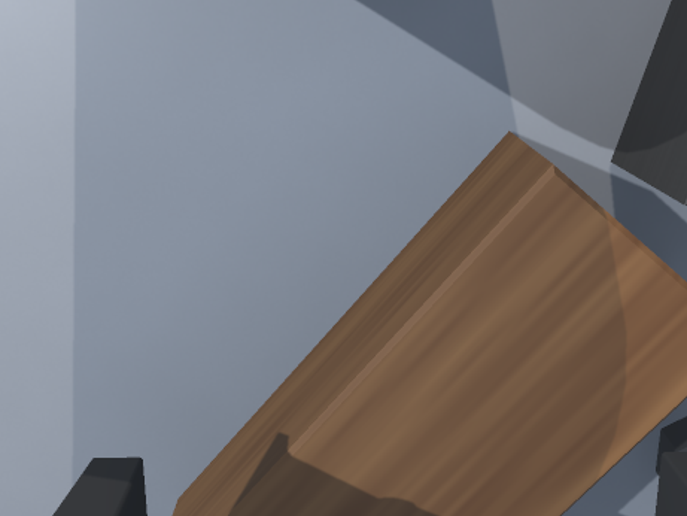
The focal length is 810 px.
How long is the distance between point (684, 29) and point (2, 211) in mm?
141

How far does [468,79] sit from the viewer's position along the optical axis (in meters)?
0.163

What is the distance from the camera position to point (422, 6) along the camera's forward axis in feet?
0.522

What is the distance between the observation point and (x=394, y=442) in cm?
14.4

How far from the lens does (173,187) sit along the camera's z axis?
0.558ft

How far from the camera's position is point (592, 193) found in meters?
0.170

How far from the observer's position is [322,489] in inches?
5.80

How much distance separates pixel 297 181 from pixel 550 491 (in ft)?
0.257

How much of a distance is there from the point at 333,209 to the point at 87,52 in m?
0.059

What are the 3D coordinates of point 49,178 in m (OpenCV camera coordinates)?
(-0.062, -0.017, 0.169)

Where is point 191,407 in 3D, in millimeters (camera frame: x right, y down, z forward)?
(-35, 34, 185)

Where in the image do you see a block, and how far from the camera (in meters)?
[450, 404], 0.142 meters

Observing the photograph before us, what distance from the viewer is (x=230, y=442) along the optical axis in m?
0.186

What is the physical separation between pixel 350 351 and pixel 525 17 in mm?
74

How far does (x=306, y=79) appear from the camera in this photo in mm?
163
